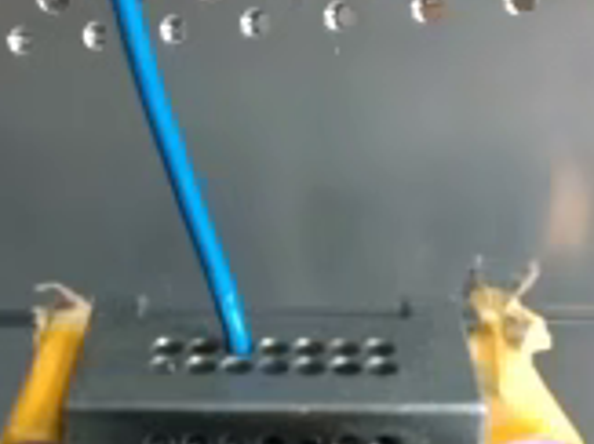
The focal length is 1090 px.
Could you work out the distance between the connector located at (267, 398) and the surface at (337, 1)? No need to be exact.
Answer:
About 16 cm.
Could you work out the distance between the surface at (355, 151) and the surface at (464, 256)? No need to be exact.
Answer:
About 4 cm.
Could you work out the distance between the surface at (559, 111) and the surface at (136, 132)? No need to be exact.
Answer:
About 10 cm.
Could you work out the distance between the surface at (573, 129) and the surface at (300, 362)? No need to be exact.
Answer:
About 15 cm.
Need depth of the connector located at (267, 398) from the camera. No need to be exact.
Answer:
It's roughly 10 cm from the lens.
Work out how far the surface at (136, 132) is from the camera's viewpoint. No need to be exact.
Answer:
That's 27 cm.
Estimate depth: the surface at (573, 129). No need to be exact.
Answer:
Depth: 24 cm.
Okay, how far behind the surface at (300, 362) does the surface at (355, 151) sit? No need to be exact.
Answer:
Approximately 15 cm.
